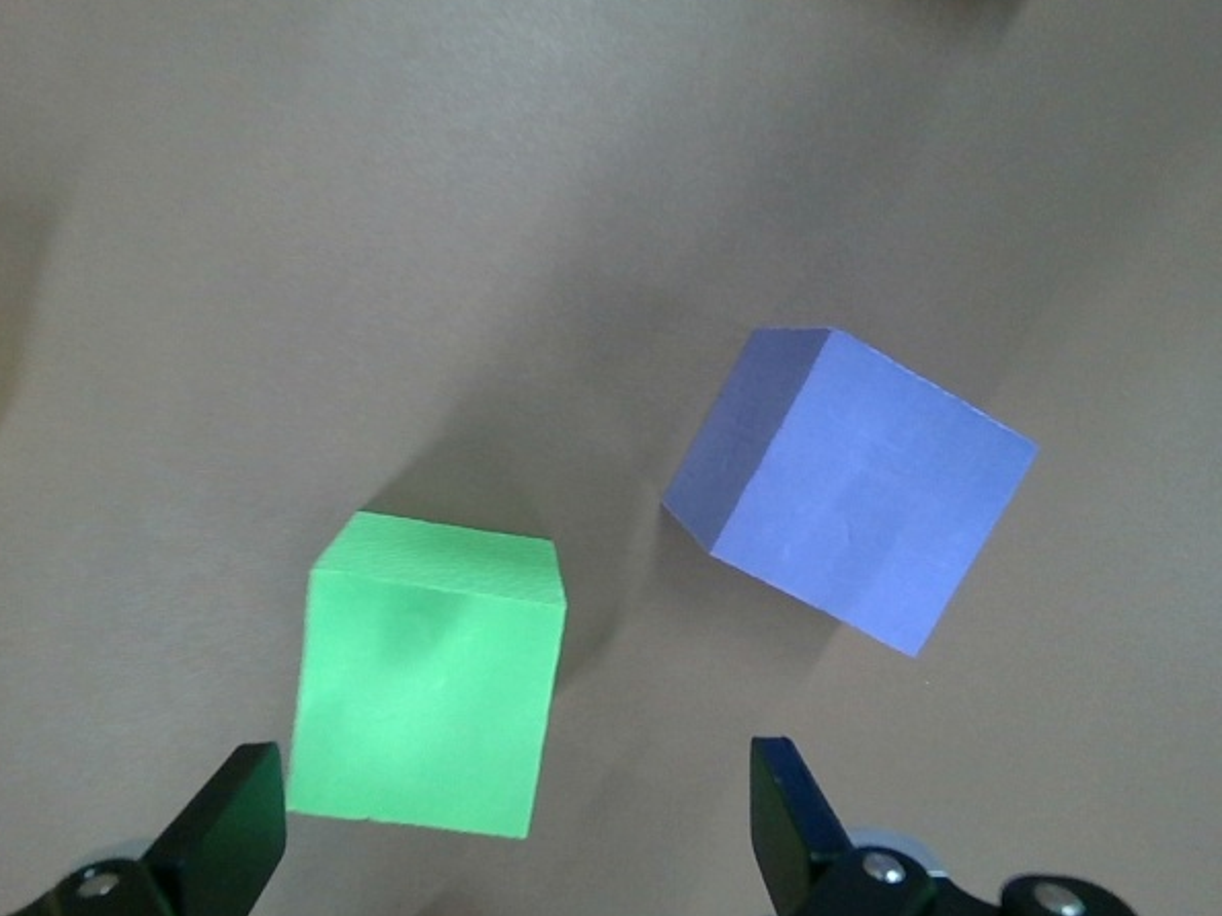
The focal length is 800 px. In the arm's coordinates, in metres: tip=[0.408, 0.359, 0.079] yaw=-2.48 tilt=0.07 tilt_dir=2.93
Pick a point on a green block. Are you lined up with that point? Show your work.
Green block: at (426, 670)
Spot straight below the gripper: (517, 712)
Gap right in the image ≈ -0.021 m
Gap up in the image ≈ 0.010 m
Image right, in the arm's axes = (cos(yaw), sin(yaw)) = (cos(-2.48), sin(-2.48)) = (-0.789, -0.614)
Image up, in the arm's axes = (-sin(yaw), cos(yaw)) = (0.614, -0.789)
Move = gap right * image right + gap up * image up = -0.021 * (-0.789, -0.614) + 0.010 * (0.614, -0.789) = (0.023, 0.005) m
Target = tip + move = (0.408, 0.359) + (0.023, 0.005) = (0.431, 0.364) m
Length of the move = sqrt(0.023^2 + 0.005^2) = 0.024 m
Lined up (within 0.02 m)? 0.024 >= 0.02, so no
